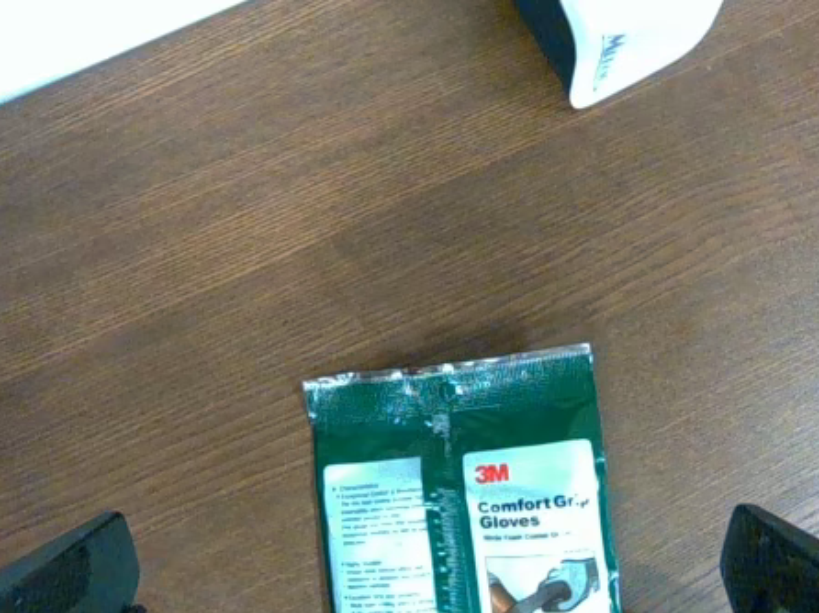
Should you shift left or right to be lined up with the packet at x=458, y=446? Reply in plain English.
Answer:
Right.
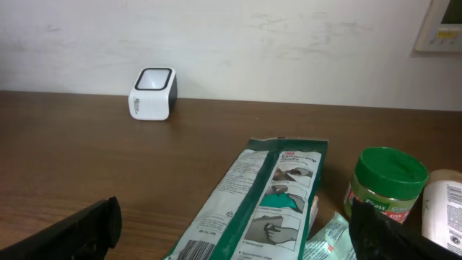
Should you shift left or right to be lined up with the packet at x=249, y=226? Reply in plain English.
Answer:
Right.
